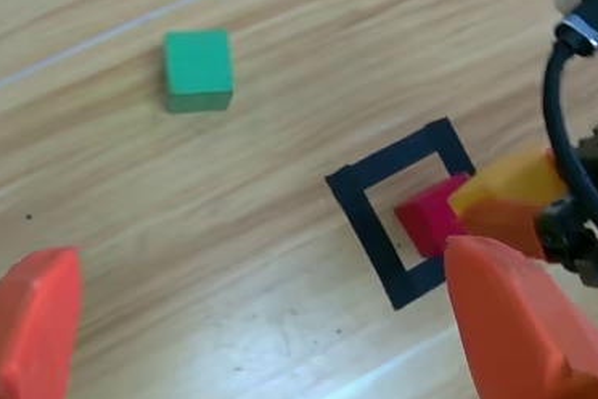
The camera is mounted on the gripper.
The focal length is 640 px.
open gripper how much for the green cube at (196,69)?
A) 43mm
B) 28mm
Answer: A
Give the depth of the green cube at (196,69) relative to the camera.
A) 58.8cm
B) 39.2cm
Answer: B
